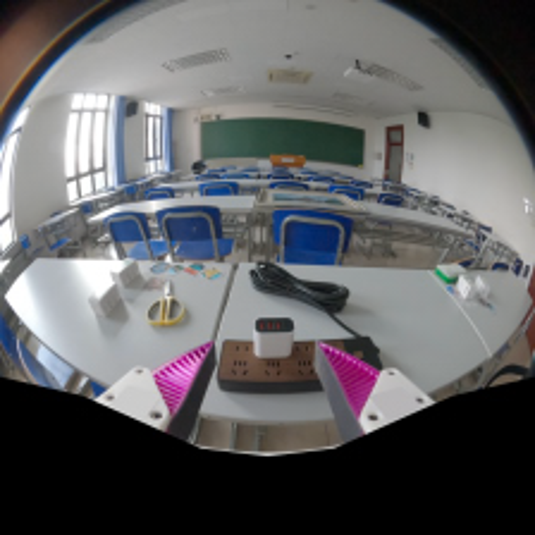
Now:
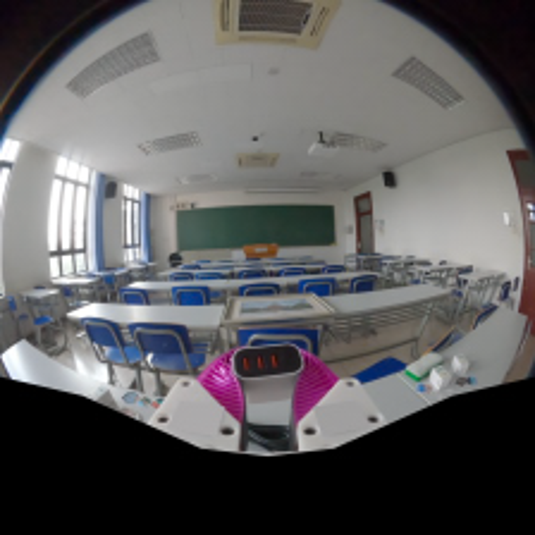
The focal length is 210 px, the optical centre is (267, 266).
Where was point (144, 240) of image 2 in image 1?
[166, 151]
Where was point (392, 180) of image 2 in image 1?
[426, 121]
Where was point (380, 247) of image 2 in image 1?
[408, 179]
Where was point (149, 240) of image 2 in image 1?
[171, 151]
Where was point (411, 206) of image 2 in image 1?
[443, 150]
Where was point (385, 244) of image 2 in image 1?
[413, 178]
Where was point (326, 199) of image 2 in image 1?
[357, 122]
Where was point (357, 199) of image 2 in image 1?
[389, 129]
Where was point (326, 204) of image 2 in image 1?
[357, 127]
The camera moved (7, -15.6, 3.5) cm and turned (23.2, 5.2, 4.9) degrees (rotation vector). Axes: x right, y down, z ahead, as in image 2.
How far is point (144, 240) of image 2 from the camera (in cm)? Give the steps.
Same point in image 1: (166, 151)
Lens distortion: too large to triangulate
Estimated depth ≈ 588.8 cm
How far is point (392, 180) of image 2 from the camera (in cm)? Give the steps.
Same point in image 1: (426, 121)
Lens distortion: too large to triangulate
Estimated depth ≈ 425.9 cm
